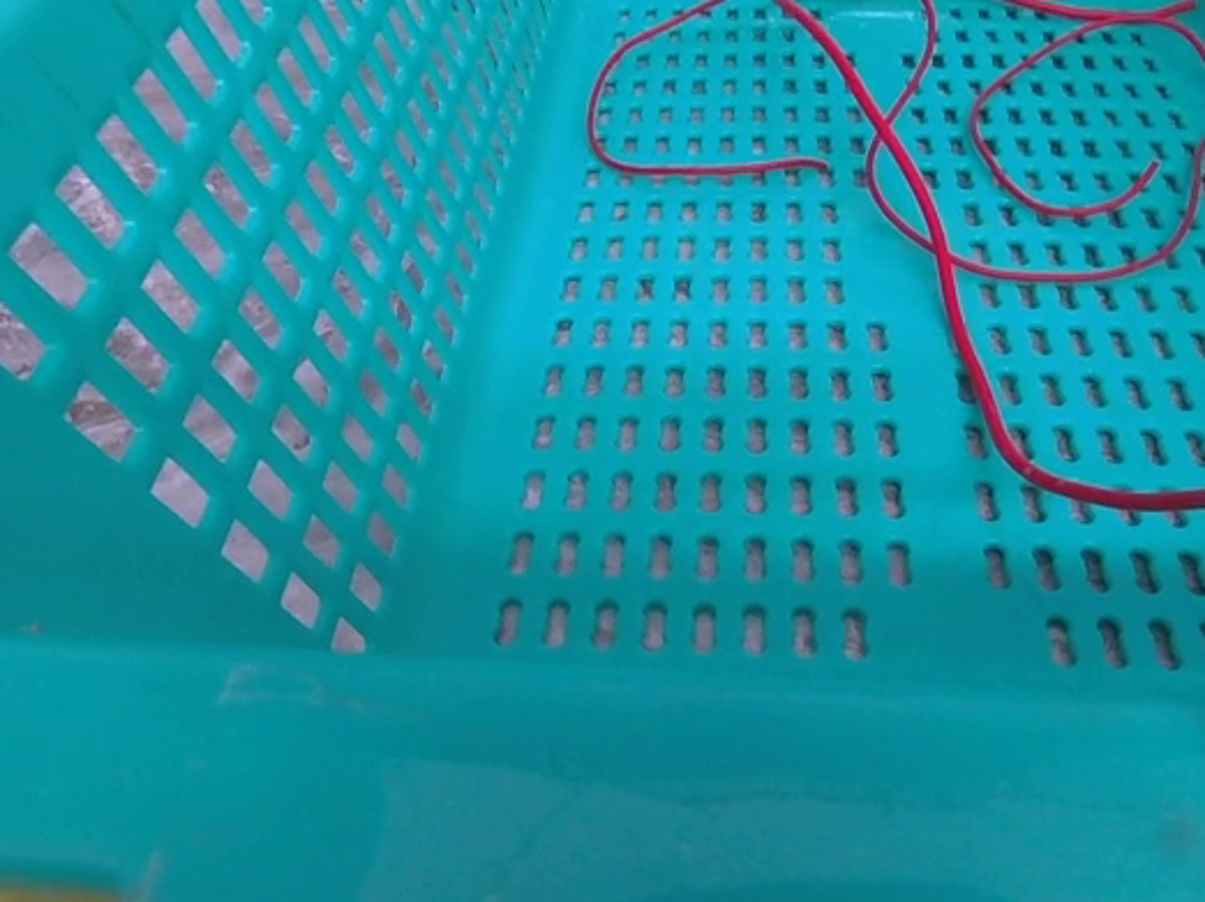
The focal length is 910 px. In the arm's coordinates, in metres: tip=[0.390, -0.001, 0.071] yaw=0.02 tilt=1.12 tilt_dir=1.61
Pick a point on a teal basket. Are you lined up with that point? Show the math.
Teal basket: pixel (732, 813)
Spot straight below the gripper: (684, 854)
Gap right in the image ≈ 0.005 m
Gap up in the image ≈ -0.010 m (measured parallel to the ground, though from here the point appears above the landing spot)
Image right, in the arm's axes = (cos(yaw), sin(yaw)) = (cos(0.02), sin(0.02)) = (1.000, 0.020)
Image up, in the arm's axes = (-sin(yaw), cos(yaw)) = (-0.020, 1.000)
Move = gap right × image right + gap up × image up = 0.005 × (1.000, 0.020) + (-0.010) × (-0.020, 1.000) = (0.005, -0.010) m
Target = tip + move = (0.390, -0.001) + (0.005, -0.010) = (0.395, -0.011) m
Length of the move = √(0.005² + (-0.010)²) = 0.011 m
Lined up (within 0.02 m)? 0.011 < 0.02, so yes
